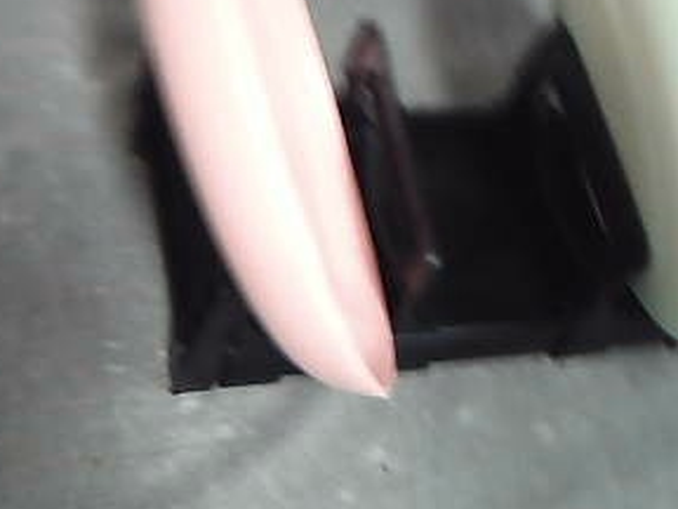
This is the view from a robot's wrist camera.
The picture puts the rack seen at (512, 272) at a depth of 453 mm.
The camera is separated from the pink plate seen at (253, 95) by 264 mm.
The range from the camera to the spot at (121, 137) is 437 mm.
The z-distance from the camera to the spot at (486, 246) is 457 mm.
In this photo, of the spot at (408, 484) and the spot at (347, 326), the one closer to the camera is the spot at (347, 326).
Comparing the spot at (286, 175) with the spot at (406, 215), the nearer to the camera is the spot at (286, 175).
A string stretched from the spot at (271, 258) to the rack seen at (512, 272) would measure 203 mm.
